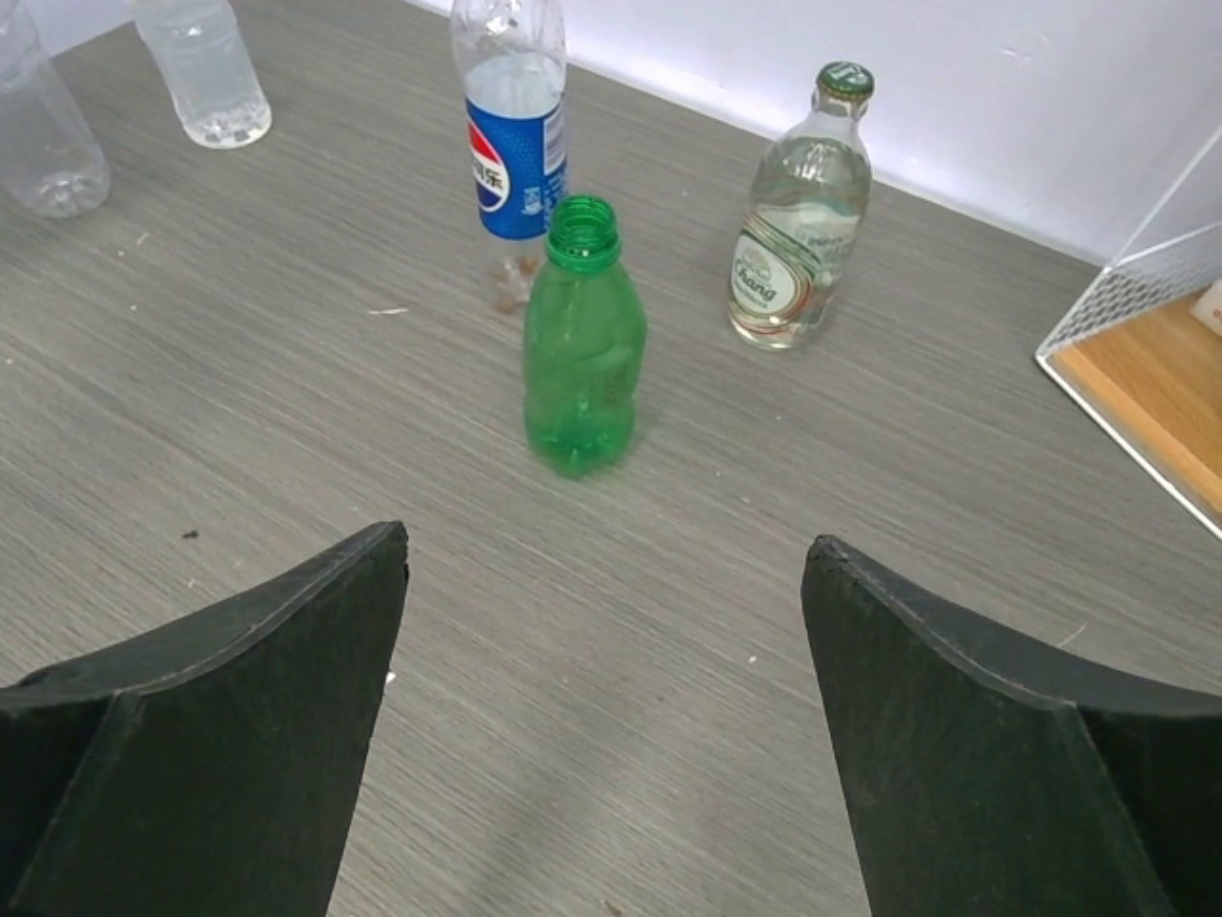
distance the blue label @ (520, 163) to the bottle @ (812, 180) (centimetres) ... 15.2
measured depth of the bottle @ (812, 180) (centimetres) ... 38.5
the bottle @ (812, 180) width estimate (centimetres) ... 6.0
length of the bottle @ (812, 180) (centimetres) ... 16.6
